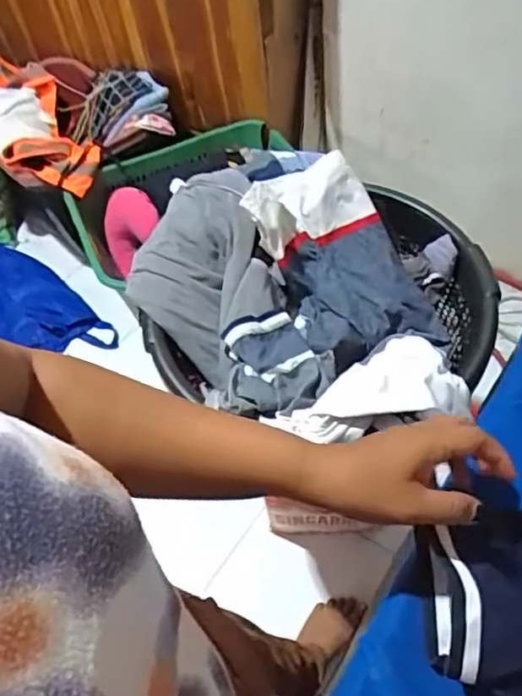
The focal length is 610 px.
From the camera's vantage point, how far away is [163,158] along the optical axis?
1685mm

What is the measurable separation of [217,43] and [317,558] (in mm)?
1373

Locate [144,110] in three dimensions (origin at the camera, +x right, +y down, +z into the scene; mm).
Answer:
(-323, -673, 1782)

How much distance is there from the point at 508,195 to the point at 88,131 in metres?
1.220

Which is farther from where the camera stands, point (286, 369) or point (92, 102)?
point (92, 102)

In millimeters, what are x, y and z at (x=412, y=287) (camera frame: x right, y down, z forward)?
(233, -90, 909)

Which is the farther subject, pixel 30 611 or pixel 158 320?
pixel 158 320

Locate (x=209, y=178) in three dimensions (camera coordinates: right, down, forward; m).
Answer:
(-0.077, -0.266, 0.974)

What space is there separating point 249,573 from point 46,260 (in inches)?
52.14

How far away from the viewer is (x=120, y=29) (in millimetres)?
1957

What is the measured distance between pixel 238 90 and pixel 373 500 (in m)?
1.645

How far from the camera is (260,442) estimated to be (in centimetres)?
39.6

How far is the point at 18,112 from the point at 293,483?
1657 millimetres

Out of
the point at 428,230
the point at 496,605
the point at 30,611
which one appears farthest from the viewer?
the point at 428,230

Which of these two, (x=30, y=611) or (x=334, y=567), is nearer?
(x=30, y=611)

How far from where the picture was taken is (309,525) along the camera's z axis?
126.8 centimetres

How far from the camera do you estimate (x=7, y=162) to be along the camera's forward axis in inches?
66.31

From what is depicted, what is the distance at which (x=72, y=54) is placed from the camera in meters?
2.194

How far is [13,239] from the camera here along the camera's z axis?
2108 millimetres

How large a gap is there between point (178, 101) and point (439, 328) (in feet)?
4.497

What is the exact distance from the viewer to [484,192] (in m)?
1.598

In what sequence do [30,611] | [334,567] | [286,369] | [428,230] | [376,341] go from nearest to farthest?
1. [30,611]
2. [286,369]
3. [376,341]
4. [428,230]
5. [334,567]

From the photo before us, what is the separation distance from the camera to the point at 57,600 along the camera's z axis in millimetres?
198
